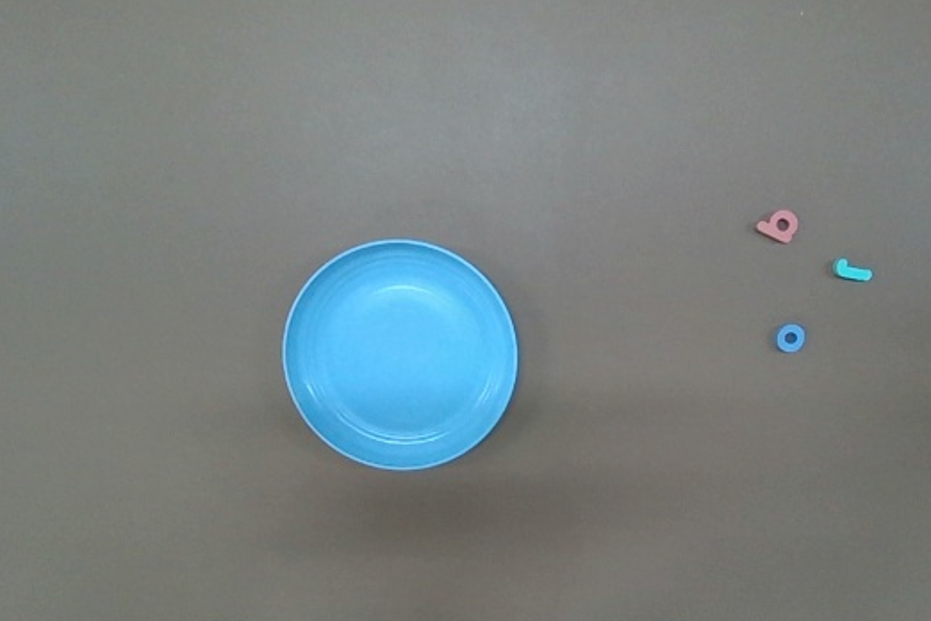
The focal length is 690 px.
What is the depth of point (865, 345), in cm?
61.7
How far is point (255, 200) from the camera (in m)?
0.58
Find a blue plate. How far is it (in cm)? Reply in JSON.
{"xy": [398, 343], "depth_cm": 60.2}
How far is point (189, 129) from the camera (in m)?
0.56
